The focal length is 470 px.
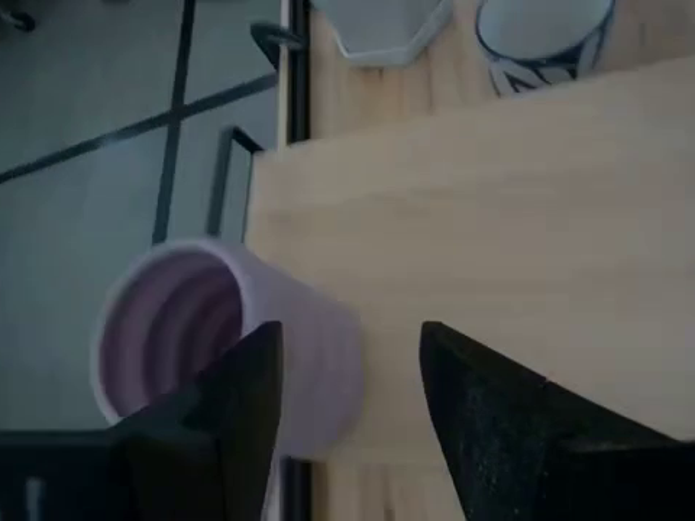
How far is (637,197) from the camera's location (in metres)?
0.218

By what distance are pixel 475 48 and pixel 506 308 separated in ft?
1.041

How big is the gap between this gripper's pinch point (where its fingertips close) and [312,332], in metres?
0.078

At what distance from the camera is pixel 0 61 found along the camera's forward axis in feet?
9.132

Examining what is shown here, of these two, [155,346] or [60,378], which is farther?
[60,378]

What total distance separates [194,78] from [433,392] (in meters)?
2.184

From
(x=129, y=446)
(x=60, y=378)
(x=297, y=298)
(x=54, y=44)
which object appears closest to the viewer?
(x=129, y=446)

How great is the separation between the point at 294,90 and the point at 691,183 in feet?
1.275

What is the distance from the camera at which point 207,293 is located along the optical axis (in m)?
0.194

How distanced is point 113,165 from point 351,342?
2115 mm

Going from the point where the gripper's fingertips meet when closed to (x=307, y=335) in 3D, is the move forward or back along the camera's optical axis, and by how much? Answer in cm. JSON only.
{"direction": "forward", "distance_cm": 7.3}

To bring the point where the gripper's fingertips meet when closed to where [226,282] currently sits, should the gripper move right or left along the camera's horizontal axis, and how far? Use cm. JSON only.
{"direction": "left", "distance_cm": 5.3}

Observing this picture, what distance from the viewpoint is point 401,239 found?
25.8 centimetres

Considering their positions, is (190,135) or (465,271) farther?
(190,135)

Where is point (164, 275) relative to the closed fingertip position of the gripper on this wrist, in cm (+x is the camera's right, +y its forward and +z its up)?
(-7.7, 7.5, 1.4)

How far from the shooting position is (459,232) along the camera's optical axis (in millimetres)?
246

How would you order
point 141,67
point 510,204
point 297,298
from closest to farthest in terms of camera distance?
point 297,298, point 510,204, point 141,67

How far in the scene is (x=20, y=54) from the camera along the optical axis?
106.57 inches

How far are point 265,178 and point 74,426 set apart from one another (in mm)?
1720

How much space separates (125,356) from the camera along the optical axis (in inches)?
7.11

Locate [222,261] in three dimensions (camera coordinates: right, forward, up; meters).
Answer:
(-0.047, 0.171, 0.000)

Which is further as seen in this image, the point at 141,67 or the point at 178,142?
the point at 141,67

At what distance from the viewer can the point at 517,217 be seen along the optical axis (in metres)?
0.237

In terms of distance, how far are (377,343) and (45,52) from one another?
3190mm

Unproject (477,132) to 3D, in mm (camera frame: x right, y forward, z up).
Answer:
(70, 260, 70)

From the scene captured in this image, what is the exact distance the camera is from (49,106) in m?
2.395

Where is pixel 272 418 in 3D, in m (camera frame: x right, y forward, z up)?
(-0.014, 0.088, -0.030)
